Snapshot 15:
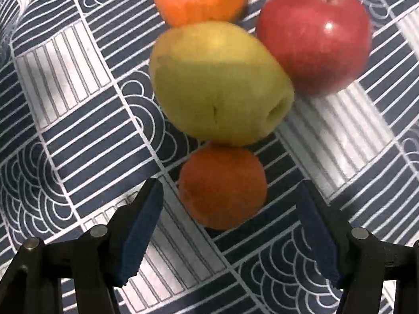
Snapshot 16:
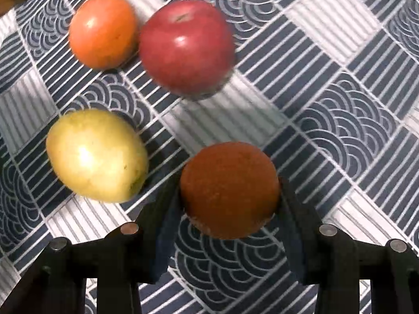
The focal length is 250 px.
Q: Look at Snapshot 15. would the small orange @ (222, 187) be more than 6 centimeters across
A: nope
